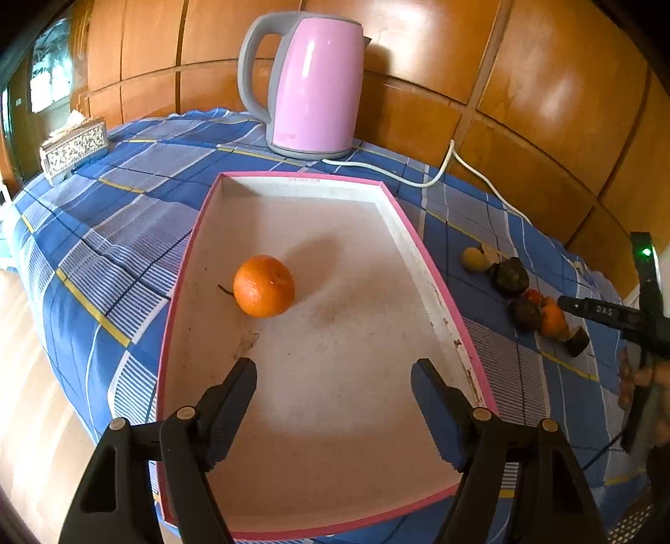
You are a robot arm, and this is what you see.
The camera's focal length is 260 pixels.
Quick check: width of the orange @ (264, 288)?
I'd say 3.8 cm.

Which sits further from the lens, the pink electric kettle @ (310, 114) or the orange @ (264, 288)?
The pink electric kettle, by depth.

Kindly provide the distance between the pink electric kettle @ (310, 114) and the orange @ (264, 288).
29.4 cm

